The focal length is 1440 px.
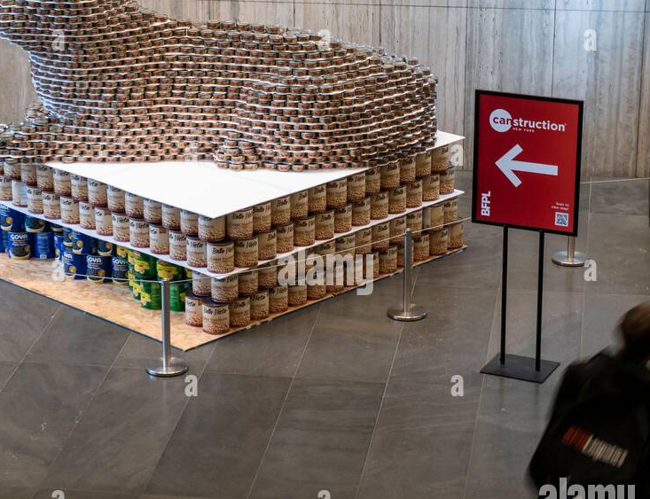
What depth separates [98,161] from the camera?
1083cm

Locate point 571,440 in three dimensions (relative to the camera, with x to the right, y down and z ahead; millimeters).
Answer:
(916, 711, 5317)

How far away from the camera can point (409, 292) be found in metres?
10.2

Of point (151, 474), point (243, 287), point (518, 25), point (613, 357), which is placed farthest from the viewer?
point (518, 25)

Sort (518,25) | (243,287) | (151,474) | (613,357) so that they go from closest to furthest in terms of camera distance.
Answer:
1. (613,357)
2. (151,474)
3. (243,287)
4. (518,25)

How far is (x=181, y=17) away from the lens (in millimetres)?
13697

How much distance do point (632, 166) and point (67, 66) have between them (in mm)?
5491

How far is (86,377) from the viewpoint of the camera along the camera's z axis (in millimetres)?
9270

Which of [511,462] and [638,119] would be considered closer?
[511,462]

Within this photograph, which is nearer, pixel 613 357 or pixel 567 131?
pixel 613 357

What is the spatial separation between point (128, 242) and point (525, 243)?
3.30m

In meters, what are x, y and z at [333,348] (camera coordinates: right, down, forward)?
(0.06, 0.67, 9.70)

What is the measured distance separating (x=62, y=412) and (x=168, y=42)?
3439 mm

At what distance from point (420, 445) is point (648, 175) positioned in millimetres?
6071

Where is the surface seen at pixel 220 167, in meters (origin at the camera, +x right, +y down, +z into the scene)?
(-0.78, -0.60, 10.69)

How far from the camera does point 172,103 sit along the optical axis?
36.2 feet

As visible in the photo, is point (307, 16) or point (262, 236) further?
point (307, 16)

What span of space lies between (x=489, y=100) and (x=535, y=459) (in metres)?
4.00

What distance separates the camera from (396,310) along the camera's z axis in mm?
10295

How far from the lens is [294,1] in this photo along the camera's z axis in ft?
44.4

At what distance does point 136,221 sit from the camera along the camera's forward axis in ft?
33.9

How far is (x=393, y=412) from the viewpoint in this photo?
28.7 ft

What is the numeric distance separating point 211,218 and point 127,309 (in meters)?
1.10
